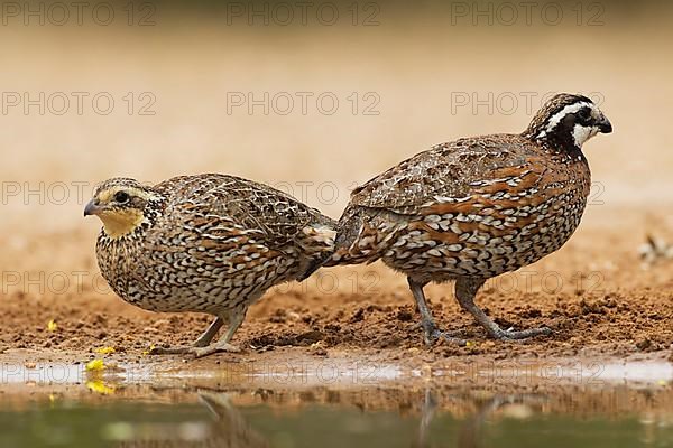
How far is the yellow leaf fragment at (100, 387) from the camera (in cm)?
1100.8
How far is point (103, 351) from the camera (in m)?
12.117
